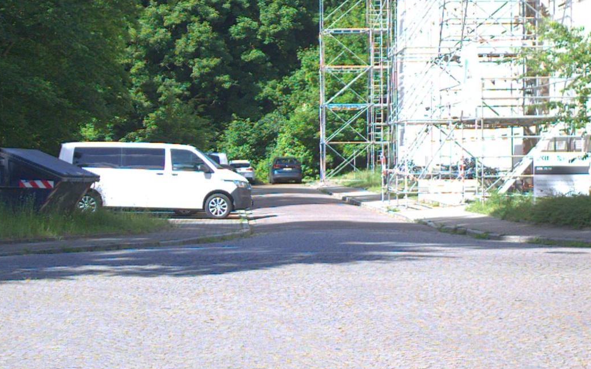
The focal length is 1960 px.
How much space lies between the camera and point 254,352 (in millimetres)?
14353

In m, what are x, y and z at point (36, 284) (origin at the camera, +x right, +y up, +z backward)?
(-2.85, -1.10, -21.53)

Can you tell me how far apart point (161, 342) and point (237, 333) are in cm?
93

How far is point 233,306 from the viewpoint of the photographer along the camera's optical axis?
18.3 m

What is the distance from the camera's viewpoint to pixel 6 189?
3668 centimetres

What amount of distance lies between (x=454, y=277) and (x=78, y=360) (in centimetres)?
896

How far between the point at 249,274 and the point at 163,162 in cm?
2826

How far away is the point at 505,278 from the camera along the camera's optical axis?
870 inches

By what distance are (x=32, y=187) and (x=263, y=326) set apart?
2161 centimetres

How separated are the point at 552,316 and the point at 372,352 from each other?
344 centimetres

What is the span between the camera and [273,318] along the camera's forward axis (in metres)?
17.3

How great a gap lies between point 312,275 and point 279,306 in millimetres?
3952

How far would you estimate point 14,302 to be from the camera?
1908cm

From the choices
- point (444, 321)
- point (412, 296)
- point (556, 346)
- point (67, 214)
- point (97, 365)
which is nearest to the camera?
point (97, 365)

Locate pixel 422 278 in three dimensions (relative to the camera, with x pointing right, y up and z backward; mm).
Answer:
(1420, -1044, -22070)

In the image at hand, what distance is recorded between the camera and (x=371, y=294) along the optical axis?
1997cm

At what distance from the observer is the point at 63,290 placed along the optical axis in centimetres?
2067

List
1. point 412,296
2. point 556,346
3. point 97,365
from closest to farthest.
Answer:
1. point 97,365
2. point 556,346
3. point 412,296

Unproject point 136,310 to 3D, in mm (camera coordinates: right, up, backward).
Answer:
(-1468, -1162, -18097)

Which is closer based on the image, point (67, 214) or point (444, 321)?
point (444, 321)

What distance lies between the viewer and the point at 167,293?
20.5 meters

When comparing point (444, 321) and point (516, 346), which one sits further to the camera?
point (444, 321)
